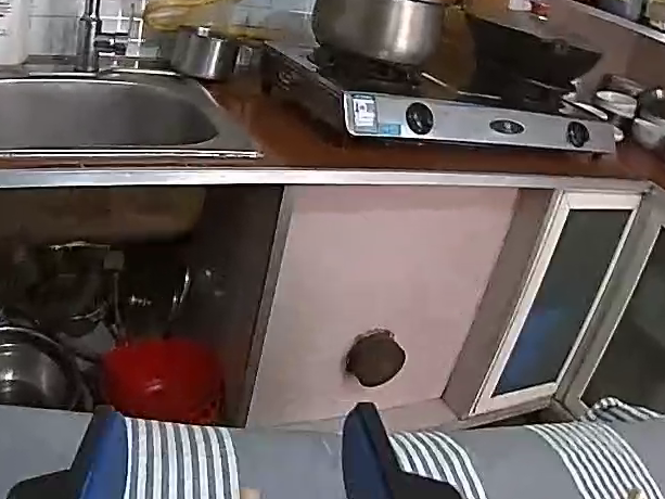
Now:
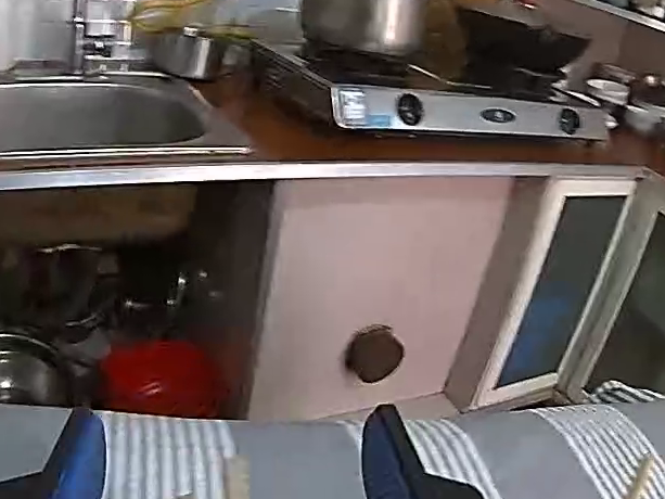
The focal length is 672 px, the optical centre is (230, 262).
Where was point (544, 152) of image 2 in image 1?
[551, 164]
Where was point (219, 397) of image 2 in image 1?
[220, 396]
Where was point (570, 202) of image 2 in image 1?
[574, 214]
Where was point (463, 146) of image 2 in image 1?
[471, 157]
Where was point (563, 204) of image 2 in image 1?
[567, 216]
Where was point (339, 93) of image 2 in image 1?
[350, 100]
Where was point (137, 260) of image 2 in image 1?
[143, 258]
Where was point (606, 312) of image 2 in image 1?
[606, 325]
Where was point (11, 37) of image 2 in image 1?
[24, 32]
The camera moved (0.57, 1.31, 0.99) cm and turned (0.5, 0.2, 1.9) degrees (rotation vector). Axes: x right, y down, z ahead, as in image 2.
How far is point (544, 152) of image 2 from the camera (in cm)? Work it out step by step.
Match in image 1: (551, 164)
Lens distortion: too large to triangulate
Estimated depth ≈ 118.2 cm
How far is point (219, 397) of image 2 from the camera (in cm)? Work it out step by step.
Match in image 1: (220, 396)
Lens distortion: small
Without the rotation = (220, 396) rotated by (-0.5, -0.2, -1.9) degrees = (222, 402)
Parallax in y = 402 - 397 = 5 px, too small to triangulate
Estimated depth ≈ 125.2 cm
